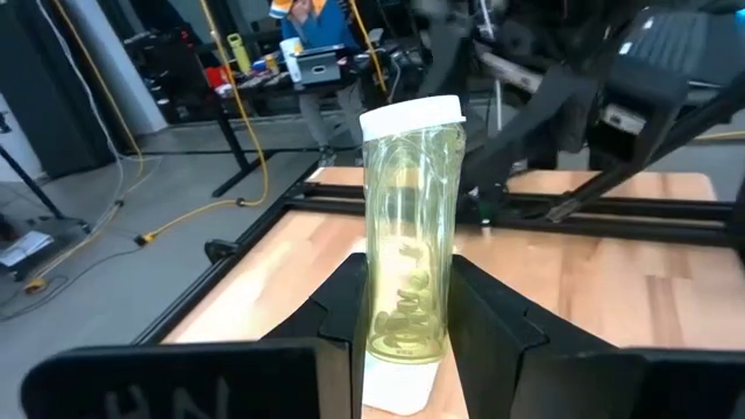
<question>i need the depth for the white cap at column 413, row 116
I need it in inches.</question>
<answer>3.6 inches</answer>
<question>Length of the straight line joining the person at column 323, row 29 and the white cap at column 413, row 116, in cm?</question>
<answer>272.9 centimetres</answer>
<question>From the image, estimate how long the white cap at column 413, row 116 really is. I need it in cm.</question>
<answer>2.5 centimetres</answer>
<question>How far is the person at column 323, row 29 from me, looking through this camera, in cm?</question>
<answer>251.2 centimetres</answer>
